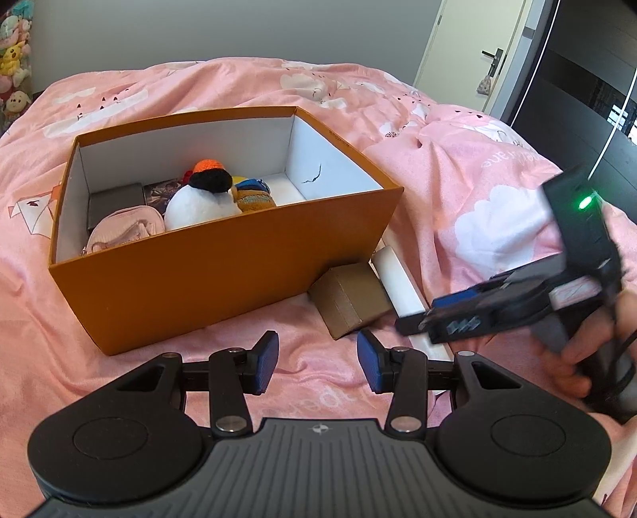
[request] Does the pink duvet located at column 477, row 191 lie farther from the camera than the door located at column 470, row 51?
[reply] No
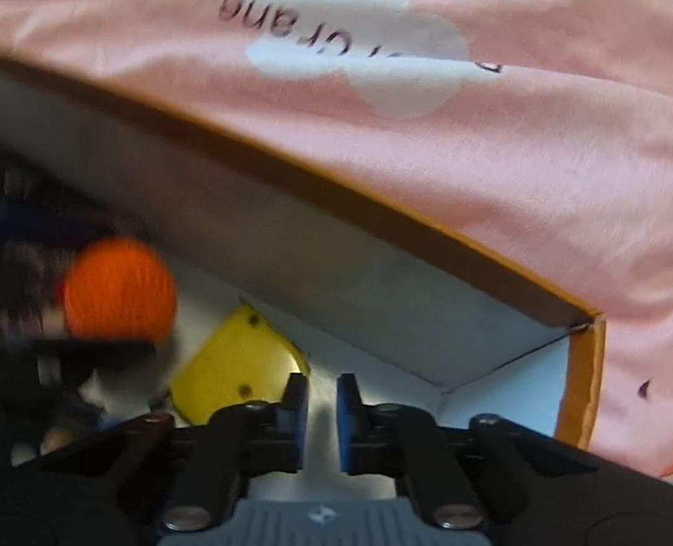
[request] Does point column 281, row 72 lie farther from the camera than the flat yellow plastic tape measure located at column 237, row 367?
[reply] Yes
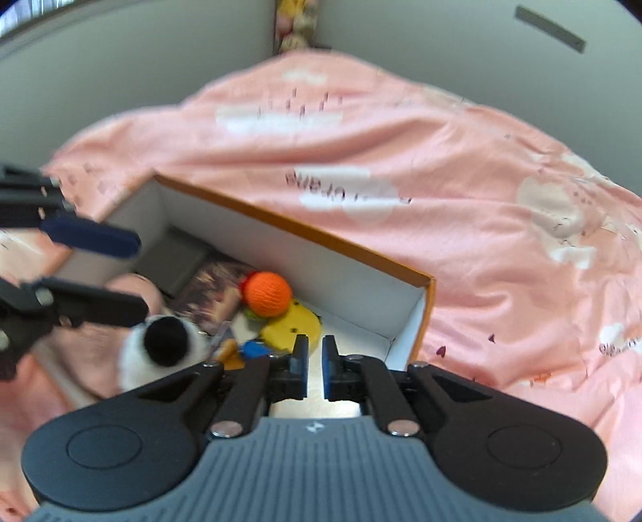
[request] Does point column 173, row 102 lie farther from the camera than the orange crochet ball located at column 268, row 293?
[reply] Yes
